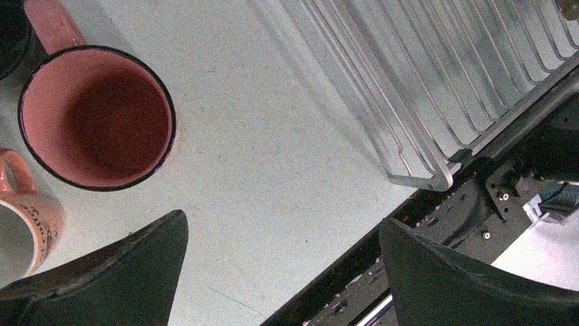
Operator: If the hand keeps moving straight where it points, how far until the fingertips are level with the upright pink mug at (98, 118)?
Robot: 15.6 centimeters
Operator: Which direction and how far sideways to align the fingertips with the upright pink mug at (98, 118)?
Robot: left: 16.7 centimeters
